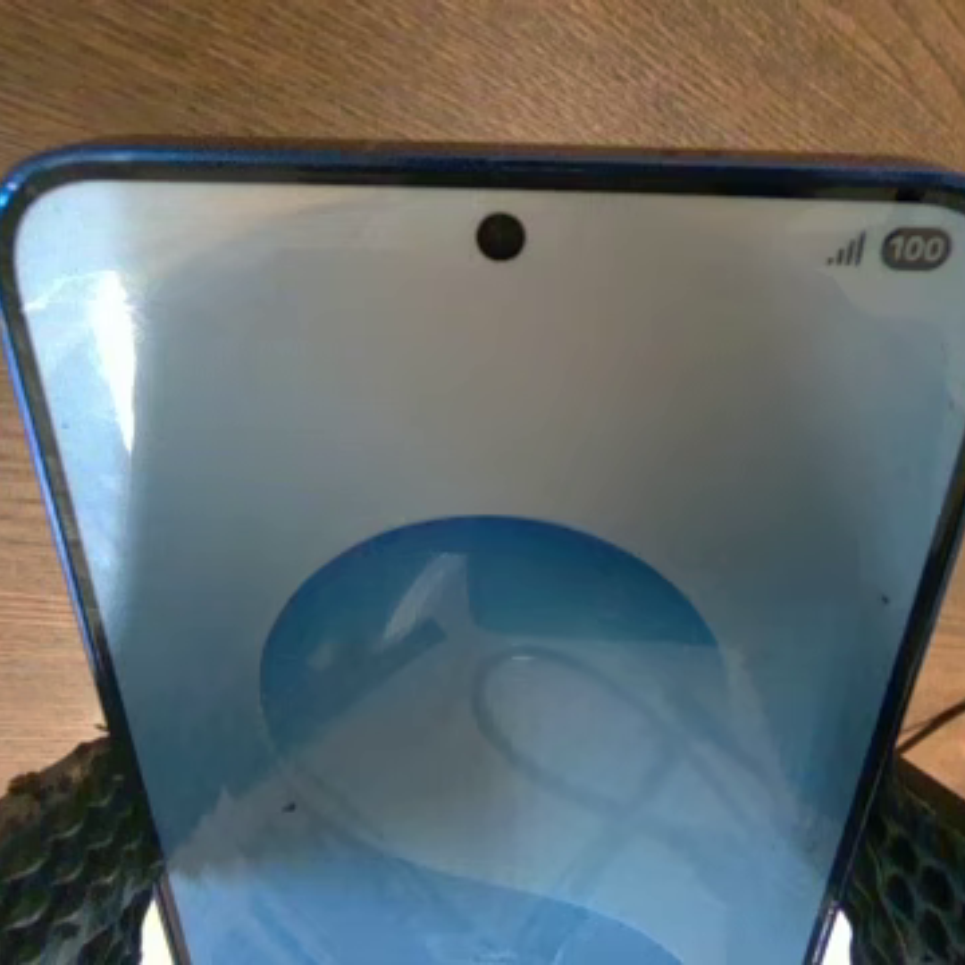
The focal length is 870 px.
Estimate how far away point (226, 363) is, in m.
0.064
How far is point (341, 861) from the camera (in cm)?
8.8
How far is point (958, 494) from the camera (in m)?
0.067
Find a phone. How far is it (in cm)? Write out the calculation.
Pixel: (516, 424)
Edge pixels: (60, 552), (953, 559)
Size in the image = √((953 − 60)² + (559 − 552)²) = 893 px
Real size ≈ 7.4 cm
Depth = focal length × real size ÷ size in the image = 870 × 7.4 ÷ 893 = 7.2 cm
